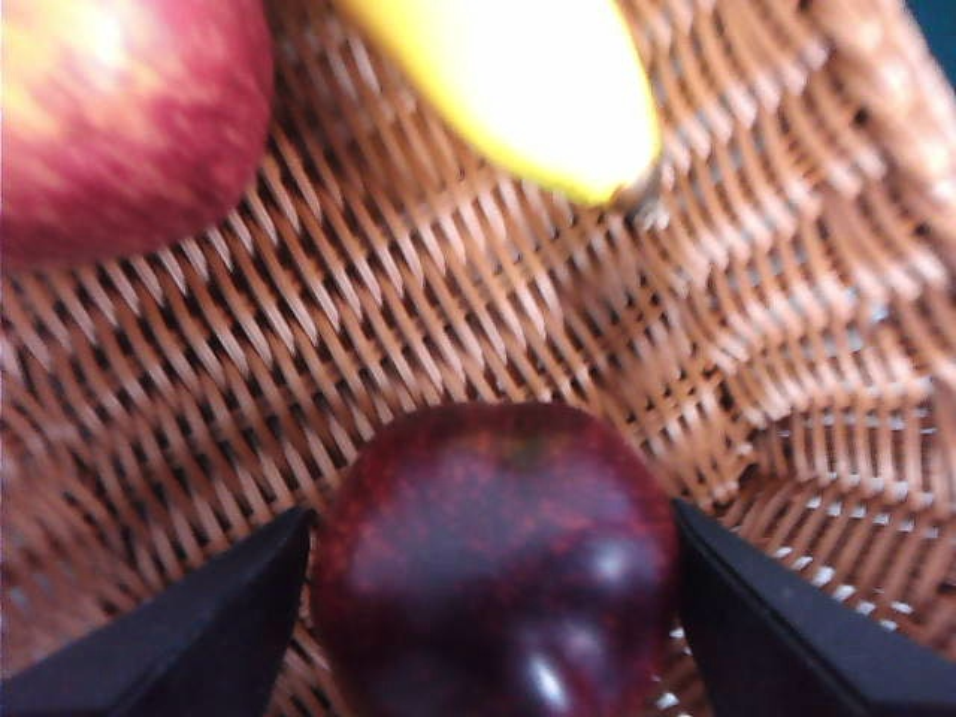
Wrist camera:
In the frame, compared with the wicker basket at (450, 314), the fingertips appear lower.
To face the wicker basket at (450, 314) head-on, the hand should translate 10 millimeters left and 27 millimeters up.
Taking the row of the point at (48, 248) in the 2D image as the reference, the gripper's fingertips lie below it.
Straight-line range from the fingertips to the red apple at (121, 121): 85 millimeters.
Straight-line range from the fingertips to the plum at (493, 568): 33 millimeters.
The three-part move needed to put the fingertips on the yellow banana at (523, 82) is 5 millimeters right, 74 millimeters up and 17 millimeters forward.
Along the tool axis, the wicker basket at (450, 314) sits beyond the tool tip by 40 millimeters.
